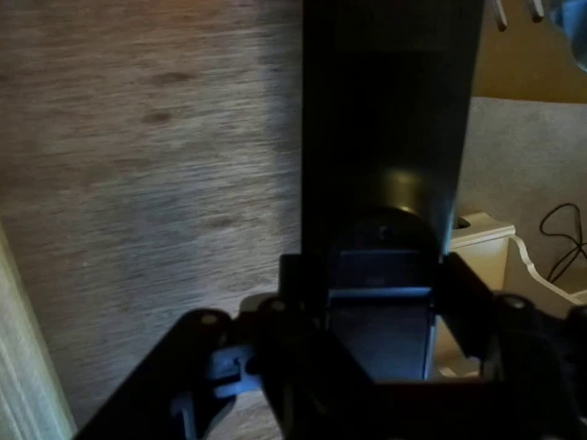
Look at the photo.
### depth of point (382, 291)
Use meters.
0.151 m

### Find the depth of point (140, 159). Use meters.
0.280 m

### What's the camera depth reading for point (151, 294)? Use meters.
0.311 m

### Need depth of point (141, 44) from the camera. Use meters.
0.259 m

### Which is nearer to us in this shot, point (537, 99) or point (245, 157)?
point (245, 157)

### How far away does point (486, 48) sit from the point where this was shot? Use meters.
0.501 m

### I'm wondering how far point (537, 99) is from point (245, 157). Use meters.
0.352 m

